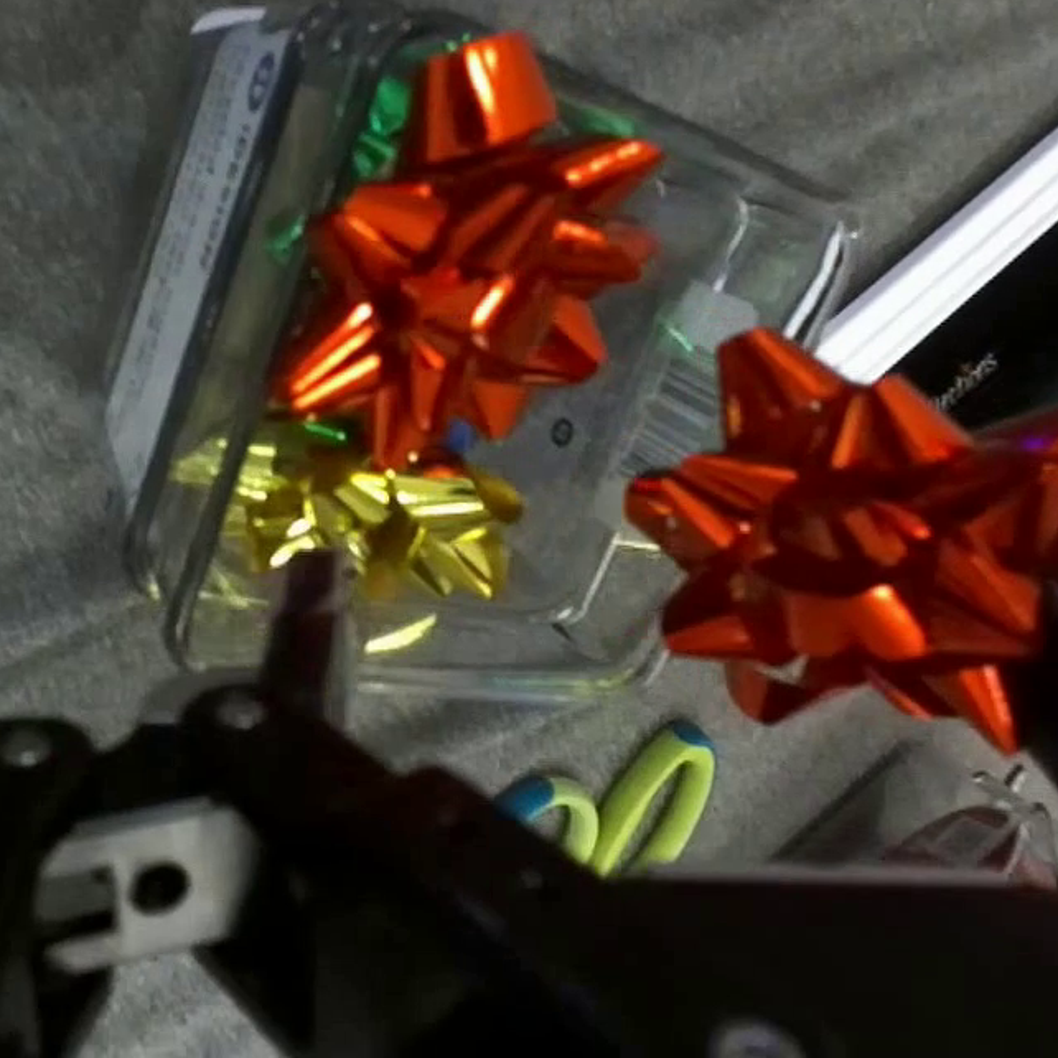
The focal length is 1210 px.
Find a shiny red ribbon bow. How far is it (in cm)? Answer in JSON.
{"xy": [467, 248], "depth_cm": 16.0}
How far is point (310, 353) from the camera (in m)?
0.167
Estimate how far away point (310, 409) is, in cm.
16.9
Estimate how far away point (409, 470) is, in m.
0.184
